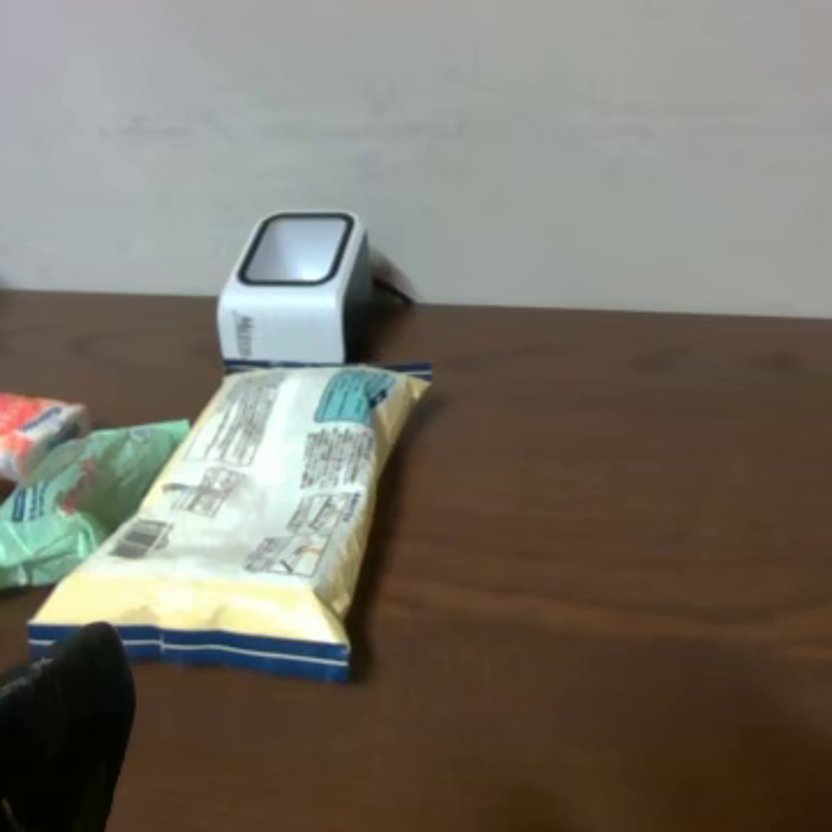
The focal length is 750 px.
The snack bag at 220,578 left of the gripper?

Yes

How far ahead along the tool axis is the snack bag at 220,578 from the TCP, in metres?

0.174

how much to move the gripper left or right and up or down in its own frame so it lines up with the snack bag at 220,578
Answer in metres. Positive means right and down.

(-0.114, 0.115)

